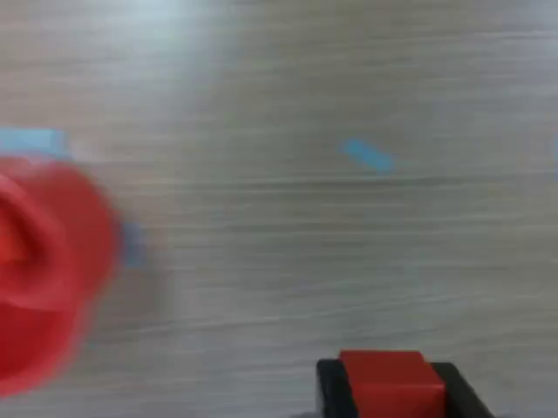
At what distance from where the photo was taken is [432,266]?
263 mm

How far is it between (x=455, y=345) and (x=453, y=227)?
0.204 ft

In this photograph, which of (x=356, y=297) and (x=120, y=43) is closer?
(x=120, y=43)

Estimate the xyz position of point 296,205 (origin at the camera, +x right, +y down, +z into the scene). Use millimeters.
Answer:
(9, -2, 258)

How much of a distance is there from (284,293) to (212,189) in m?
0.064

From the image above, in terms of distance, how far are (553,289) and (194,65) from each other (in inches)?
7.99

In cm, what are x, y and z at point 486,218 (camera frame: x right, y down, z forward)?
(10.0, 0.4, 25.6)

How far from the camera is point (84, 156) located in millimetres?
256

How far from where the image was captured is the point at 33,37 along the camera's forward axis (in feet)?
0.801

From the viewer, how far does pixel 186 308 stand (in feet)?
0.896

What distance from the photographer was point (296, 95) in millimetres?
246

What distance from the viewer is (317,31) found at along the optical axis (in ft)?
0.784

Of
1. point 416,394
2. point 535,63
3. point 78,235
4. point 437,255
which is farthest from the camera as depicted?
point 437,255

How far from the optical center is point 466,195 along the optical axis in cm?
25.4

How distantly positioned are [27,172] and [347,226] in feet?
0.469

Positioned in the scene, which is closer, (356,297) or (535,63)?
(535,63)

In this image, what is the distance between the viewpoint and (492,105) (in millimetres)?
244

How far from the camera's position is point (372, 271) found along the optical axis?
0.868 feet

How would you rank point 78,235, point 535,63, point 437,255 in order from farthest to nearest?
point 437,255
point 535,63
point 78,235

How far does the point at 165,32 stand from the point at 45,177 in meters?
0.083

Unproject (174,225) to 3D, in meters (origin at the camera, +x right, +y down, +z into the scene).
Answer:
(-0.051, 0.008, 0.263)

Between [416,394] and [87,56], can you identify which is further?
[87,56]

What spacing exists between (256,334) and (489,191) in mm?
135
